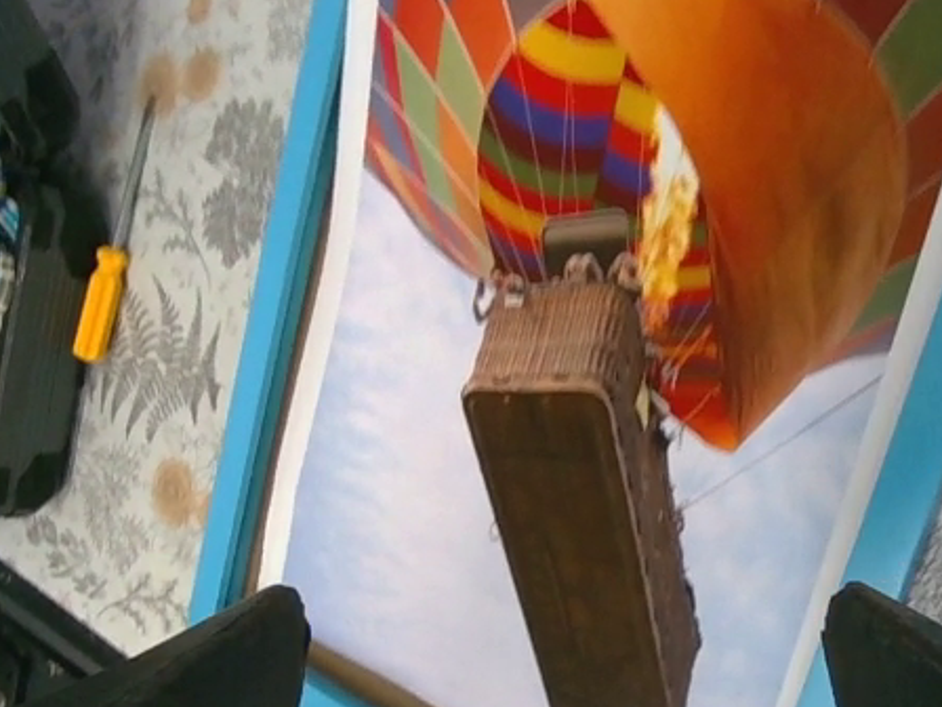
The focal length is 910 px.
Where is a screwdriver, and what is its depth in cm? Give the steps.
Position in the image: (106, 287)
Endpoints: (85, 360), (152, 119)
Size in the image = √((152 − 85)² + (360 − 119)²) = 250 px
True size ≈ 14.9 cm
Distance from the camera = focal length × true size ÷ size in the image = 910 × 14.9 ÷ 250 = 54.2 cm
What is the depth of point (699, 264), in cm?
35.3
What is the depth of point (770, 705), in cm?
34.6
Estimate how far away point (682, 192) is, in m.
0.355
